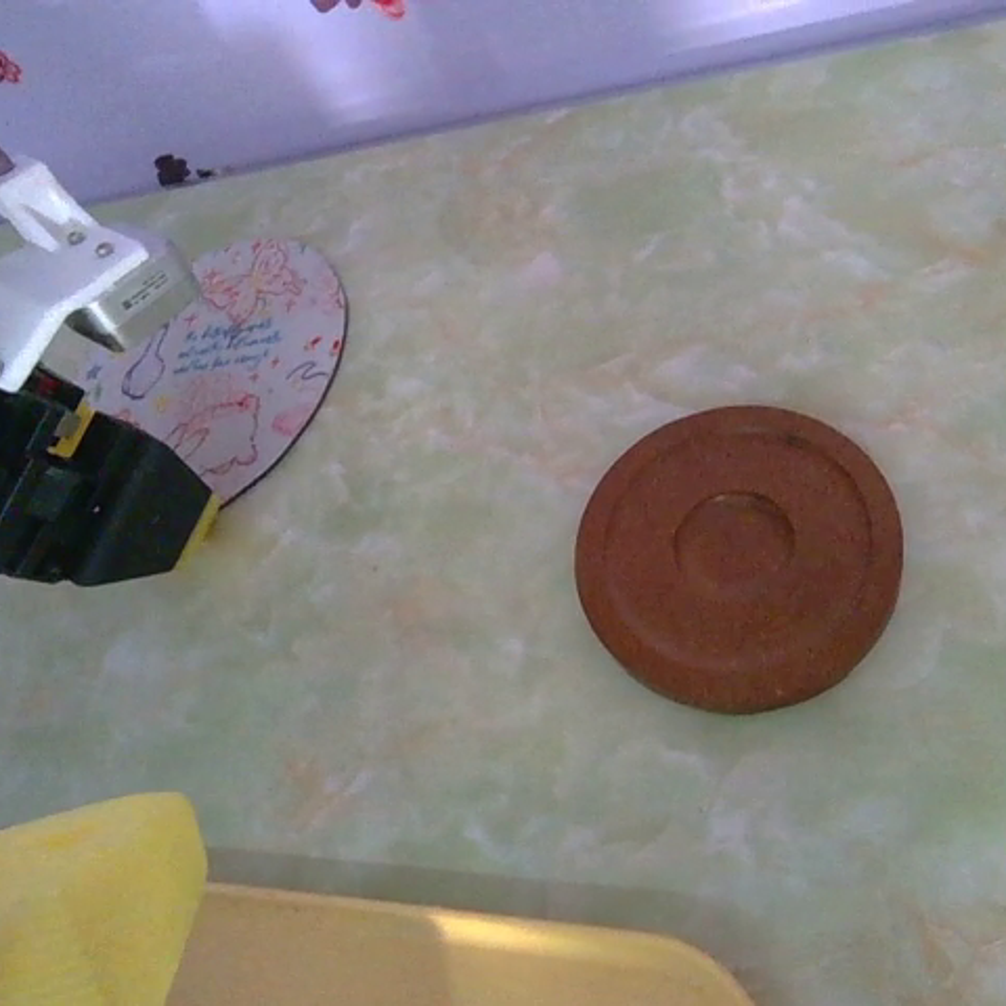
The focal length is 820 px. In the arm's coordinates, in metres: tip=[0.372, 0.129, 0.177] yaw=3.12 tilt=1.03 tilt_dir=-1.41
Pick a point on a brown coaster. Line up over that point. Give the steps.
Brown coaster: pixel (740, 535)
Where the gripper would land: (777, 935)
Offset right in the picture ~ 0.004 m
Offset up in the picture ~ 0.120 m
Picture right, in the arm's axes = (cos(yaw), sin(yaw)) = (cos(3.12), sin(3.12)) = (-1.000, 0.022)
Picture up, in the arm's axes = (-sin(yaw), cos(yaw)) = (-0.022, -1.000)
Move = offset right * picture right + offset up * picture up = 0.004 * (-1.000, 0.022) + 0.120 * (-0.022, -1.000) = (-0.007, -0.120) m
New position = tip + move = (0.372, 0.129) + (-0.007, -0.120) = (0.365, 0.009) m
Length of the move = sqrt((-0.007)**2 + (-0.120)**2) = 0.120 m
Lined up before moving (within 0.02 m)? 0.120 >= 0.02, so no
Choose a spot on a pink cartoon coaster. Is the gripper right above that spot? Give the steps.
Pink cartoon coaster: pixel (233, 378)
Where the gripper would land: (777, 935)
Offset right in the picture ~ -0.232 m
Offset up in the picture ~ 0.253 m
Picture right, in the arm's axes = (cos(yaw), sin(yaw)) = (cos(3.12), sin(3.12)) = (-1.000, 0.022)
Picture up, in the arm's axes = (-sin(yaw), cos(yaw)) = (-0.022, -1.000)
Move = offset right * picture right + offset up * picture up = -0.232 * (-1.000, 0.022) + 0.253 * (-0.022, -1.000) = (0.226, -0.258) m
New position = tip + move = (0.372, 0.129) + (0.226, -0.258) = (0.598, -0.129) m
Length of the move = sqrt(0.226**2 + (-0.258)**2) = 0.343 m
Lined up (within 0.02 m)? 0.343 >= 0.02, so no
